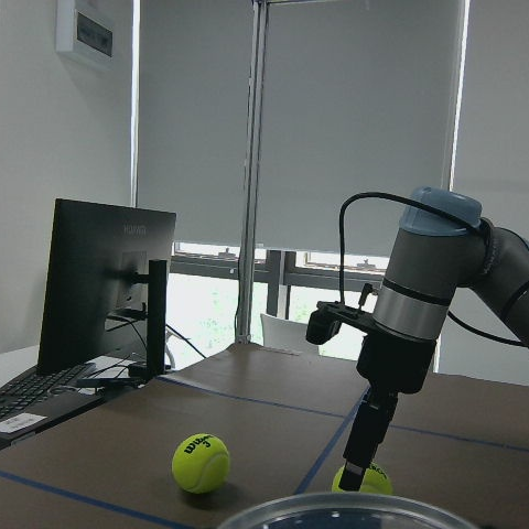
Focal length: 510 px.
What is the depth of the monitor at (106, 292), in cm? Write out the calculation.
Physical span ≈ 30.9 cm
Endpoints: (99, 355), (116, 206)
Span in the image = √((116 − 99)² + (355 − 206)²) = 150 px
Distance from the camera = focal length × physical span / span in the image = 510 × 30.9 / 150 = 105.1 cm
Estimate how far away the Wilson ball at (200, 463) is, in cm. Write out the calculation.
Physical span ≈ 6.7 cm
Endpoints: (172, 463), (229, 463)
Span in the image = 229 − 172 = 57 px
Distance from the camera = focal length × physical span / span in the image = 510 × 6.7 / 57 = 59.9 cm
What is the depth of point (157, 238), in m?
1.269
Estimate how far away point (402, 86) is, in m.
2.486
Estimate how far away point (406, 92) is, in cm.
248.4
